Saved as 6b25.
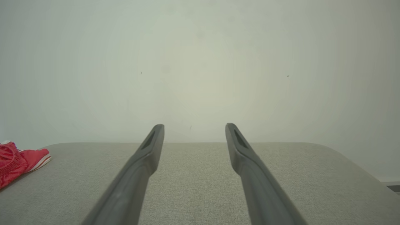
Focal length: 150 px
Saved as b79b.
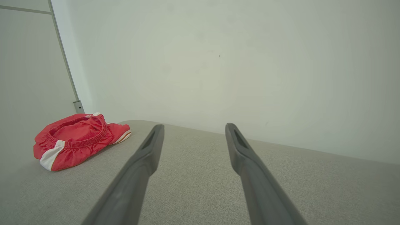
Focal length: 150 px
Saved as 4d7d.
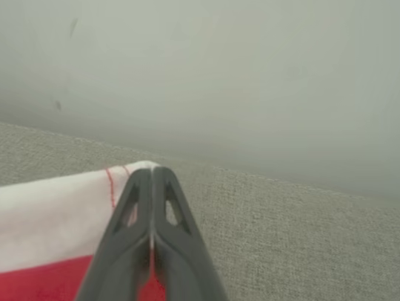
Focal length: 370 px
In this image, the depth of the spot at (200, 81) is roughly 31.4 cm.
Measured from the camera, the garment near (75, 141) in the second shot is 39.2 cm away.
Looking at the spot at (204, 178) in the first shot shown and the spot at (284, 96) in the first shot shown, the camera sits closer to the spot at (204, 178) in the first shot shown.
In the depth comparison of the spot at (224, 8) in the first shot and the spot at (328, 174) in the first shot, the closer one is the spot at (328, 174) in the first shot.
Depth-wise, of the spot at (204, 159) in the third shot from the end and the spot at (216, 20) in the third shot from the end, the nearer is the spot at (204, 159) in the third shot from the end.
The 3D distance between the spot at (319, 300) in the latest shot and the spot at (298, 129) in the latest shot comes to 19.6 cm.
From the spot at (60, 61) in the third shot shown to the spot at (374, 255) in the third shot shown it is 28.7 cm.
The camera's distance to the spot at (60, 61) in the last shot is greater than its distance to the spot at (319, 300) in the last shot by 16.9 cm.
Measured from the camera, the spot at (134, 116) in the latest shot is 34.8 cm away.
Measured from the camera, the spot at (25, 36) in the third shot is 31.2 cm away.
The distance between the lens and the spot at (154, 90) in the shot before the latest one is 78.7 cm.
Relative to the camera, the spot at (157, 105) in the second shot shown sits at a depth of 81.1 cm.
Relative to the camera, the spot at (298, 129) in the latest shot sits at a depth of 32.9 cm.
